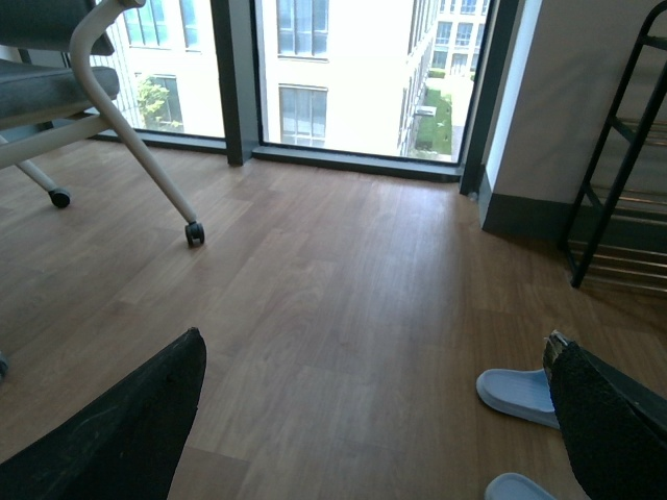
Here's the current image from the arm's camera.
Seen from the camera, pixel (180,292) lies further off than pixel (606,344) by about 11.9 cm.
Seen from the camera, pixel (385,424) lies further off than pixel (596,423) by about 55.7 cm.
Seen from the camera, pixel (251,78) lies further off than pixel (150,241) by about 44.5 cm.
Pixel (662,407) lies at roughly 7.1 cm from the camera.
distance from pixel (596,423) to pixel (251,78) is roughly 165.7 cm
A string stretched from pixel (385,424) to pixel (606,344) would measure 47.3 cm.
